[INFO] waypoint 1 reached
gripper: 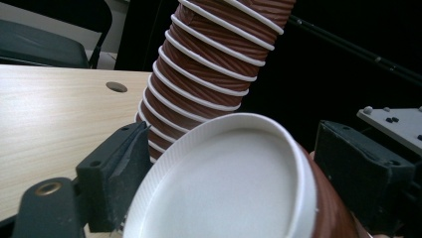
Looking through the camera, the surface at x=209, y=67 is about 6.3 in away.
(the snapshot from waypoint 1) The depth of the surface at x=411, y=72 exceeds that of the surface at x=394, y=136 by 29.3 in.
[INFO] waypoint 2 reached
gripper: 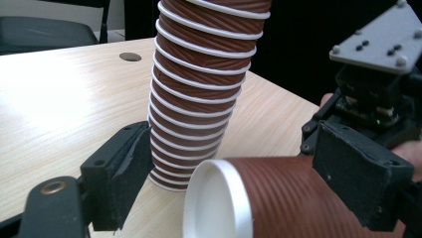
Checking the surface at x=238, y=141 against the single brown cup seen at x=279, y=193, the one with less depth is the single brown cup seen at x=279, y=193.
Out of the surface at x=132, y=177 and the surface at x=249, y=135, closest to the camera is the surface at x=132, y=177.
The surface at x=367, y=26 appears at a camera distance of 6.8 in.
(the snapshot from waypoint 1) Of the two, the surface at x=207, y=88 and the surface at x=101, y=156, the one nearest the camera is the surface at x=101, y=156.
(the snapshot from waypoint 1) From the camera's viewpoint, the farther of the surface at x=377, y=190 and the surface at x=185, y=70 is the surface at x=185, y=70.
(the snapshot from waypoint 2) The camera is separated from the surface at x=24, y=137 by 10.4 in.
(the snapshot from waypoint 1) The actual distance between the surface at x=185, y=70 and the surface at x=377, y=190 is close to 5.4 in.
